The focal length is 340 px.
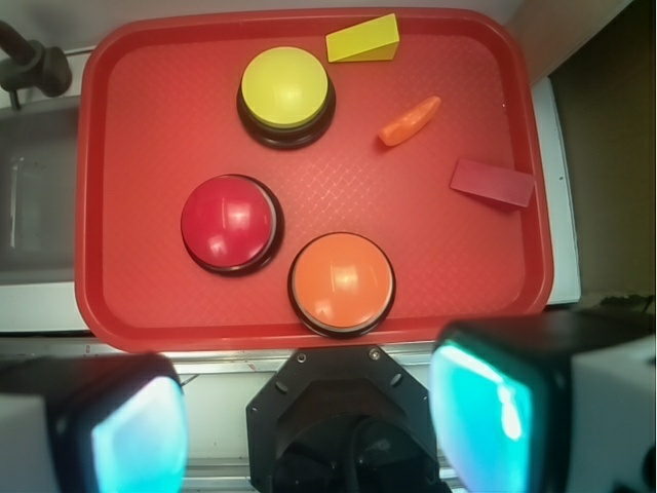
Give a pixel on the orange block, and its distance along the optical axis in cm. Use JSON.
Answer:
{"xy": [411, 121], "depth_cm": 28.6}

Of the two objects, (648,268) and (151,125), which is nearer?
(648,268)

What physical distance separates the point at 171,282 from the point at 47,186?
0.502 ft

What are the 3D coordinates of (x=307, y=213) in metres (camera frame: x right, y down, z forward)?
(-0.004, -0.033, 0.297)

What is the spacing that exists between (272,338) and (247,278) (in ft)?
0.181

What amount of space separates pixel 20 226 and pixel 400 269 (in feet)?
1.154

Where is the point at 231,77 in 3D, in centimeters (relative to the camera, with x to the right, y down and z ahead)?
(-7.5, -16.1, 30.7)

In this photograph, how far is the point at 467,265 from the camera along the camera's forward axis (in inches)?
11.66

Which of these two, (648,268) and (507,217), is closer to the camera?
(648,268)

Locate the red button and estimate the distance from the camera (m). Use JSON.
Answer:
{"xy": [231, 222], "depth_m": 0.260}

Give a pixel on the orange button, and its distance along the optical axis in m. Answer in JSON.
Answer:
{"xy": [340, 281], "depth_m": 0.250}

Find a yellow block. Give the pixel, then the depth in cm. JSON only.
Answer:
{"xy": [364, 40], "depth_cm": 29.6}

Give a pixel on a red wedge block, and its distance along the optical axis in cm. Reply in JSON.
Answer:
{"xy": [494, 183], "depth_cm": 28.7}

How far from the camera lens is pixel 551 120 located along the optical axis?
12.41 inches

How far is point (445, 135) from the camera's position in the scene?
30.6 centimetres

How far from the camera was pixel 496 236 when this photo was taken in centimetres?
29.9

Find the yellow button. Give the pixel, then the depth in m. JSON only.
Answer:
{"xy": [285, 95], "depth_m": 0.274}

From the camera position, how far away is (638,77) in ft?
0.729

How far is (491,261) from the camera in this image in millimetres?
297

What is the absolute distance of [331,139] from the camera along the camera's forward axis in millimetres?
304

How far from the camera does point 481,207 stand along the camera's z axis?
30.1cm

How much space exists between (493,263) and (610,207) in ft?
0.352
